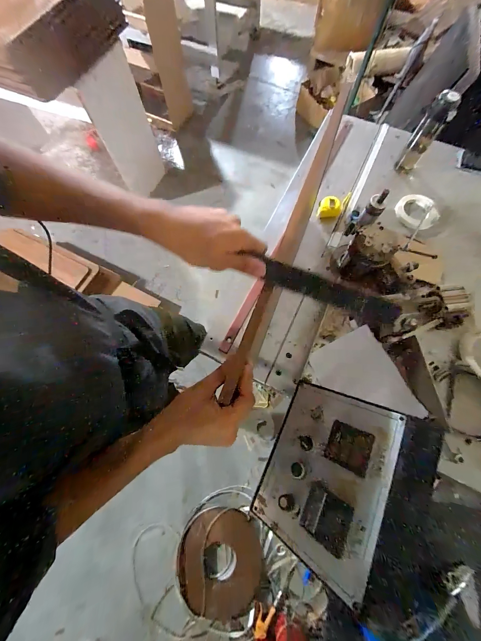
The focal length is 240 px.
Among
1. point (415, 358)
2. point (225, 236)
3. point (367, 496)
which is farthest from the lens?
point (415, 358)

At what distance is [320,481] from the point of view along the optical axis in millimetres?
425

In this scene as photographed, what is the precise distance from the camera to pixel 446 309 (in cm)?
66.5

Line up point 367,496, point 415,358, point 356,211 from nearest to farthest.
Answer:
point 367,496, point 415,358, point 356,211

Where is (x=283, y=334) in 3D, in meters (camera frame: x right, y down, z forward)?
(0.131, 0.042, 0.728)

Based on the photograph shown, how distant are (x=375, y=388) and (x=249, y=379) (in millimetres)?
508

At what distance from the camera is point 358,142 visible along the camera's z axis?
0.939 m

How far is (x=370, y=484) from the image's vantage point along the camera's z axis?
375 mm

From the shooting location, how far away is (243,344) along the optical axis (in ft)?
1.127

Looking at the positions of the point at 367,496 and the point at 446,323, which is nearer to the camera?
the point at 367,496

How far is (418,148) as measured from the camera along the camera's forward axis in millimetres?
847

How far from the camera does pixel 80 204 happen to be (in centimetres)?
26.5

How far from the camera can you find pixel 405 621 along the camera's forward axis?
311 mm

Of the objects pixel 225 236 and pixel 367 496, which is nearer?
pixel 225 236

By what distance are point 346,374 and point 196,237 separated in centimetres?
59.6

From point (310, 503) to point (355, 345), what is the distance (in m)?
0.441

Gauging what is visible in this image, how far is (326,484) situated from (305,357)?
33.7 centimetres

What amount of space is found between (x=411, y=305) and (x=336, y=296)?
203mm

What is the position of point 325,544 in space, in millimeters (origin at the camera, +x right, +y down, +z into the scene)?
(130, 342, 368)

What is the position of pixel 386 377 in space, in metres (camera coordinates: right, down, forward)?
(0.409, 0.161, 0.673)

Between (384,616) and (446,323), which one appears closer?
(384,616)

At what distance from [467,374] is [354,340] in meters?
0.302

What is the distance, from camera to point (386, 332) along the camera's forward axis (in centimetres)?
68.9
